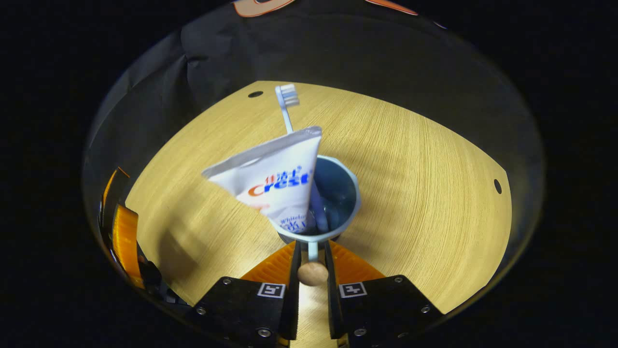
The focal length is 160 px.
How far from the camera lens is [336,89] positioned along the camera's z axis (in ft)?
1.451

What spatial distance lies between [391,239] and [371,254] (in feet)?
0.129

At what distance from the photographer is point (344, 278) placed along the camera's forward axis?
0.238ft

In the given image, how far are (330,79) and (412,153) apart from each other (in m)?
0.371

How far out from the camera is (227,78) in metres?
0.477

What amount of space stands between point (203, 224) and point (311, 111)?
378mm

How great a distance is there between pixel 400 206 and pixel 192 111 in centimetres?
82.0

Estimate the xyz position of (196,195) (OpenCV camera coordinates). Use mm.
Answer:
(-232, 37, 253)

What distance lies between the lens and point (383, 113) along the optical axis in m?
0.351

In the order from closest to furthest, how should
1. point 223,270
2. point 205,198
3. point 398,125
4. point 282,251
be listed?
point 282,251 < point 223,270 < point 205,198 < point 398,125

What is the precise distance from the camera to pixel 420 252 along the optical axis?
0.553 feet

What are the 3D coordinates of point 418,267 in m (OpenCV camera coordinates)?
(0.166, 0.154, 0.155)

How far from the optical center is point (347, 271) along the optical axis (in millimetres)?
80

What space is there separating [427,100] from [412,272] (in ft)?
1.509

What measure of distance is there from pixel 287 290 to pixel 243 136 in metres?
0.362

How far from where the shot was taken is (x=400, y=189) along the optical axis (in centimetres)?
23.2

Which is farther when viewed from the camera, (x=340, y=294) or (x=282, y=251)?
(x=282, y=251)

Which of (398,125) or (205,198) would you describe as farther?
(398,125)

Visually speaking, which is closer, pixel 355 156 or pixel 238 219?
pixel 238 219

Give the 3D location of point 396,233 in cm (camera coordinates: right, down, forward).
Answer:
(12.9, 9.3, 19.3)

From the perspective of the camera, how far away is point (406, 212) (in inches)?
8.25

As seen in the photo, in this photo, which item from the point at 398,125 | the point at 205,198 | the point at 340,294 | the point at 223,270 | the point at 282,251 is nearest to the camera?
the point at 340,294

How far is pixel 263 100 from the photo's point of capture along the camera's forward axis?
1.424 ft
